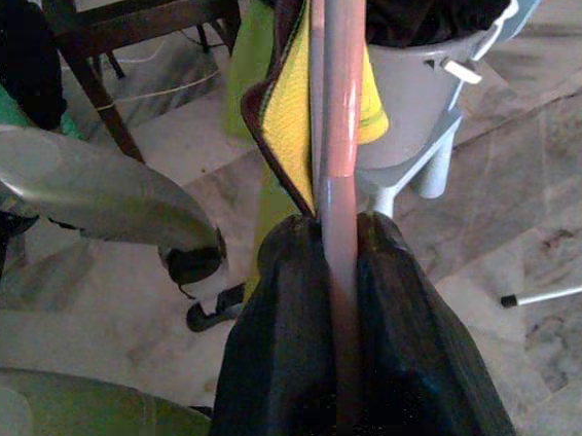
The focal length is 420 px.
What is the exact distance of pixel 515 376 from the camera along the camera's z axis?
33.09 inches

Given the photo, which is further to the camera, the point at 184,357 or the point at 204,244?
the point at 184,357

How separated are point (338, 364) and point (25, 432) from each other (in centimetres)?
30.9

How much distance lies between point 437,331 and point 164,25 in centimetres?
95.2

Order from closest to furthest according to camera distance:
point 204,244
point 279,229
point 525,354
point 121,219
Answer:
point 279,229 → point 121,219 → point 204,244 → point 525,354

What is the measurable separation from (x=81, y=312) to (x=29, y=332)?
0.387 feet

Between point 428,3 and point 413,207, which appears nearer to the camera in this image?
point 428,3

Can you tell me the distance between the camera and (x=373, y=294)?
0.221 ft

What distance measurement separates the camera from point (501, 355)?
2.833 feet

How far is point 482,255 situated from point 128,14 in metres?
0.936

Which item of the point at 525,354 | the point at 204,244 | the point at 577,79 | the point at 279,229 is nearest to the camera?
the point at 279,229

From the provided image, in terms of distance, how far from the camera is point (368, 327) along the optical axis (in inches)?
2.66

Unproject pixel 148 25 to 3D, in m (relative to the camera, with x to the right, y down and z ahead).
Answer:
(-0.294, -0.399, 0.852)

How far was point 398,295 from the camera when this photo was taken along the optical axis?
0.065m

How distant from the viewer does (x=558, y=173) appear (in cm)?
106.7

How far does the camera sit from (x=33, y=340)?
96.1 centimetres

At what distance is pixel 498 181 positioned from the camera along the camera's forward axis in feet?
3.502

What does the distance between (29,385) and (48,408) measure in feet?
0.073

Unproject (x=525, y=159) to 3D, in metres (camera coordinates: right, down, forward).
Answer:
(0.633, -0.157, 1.092)

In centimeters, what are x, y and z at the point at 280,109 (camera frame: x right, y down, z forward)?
(-0.2, -2.3, 8.8)

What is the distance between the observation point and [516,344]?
87.1cm

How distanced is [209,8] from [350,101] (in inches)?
36.15

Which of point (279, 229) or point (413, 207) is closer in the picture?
point (279, 229)
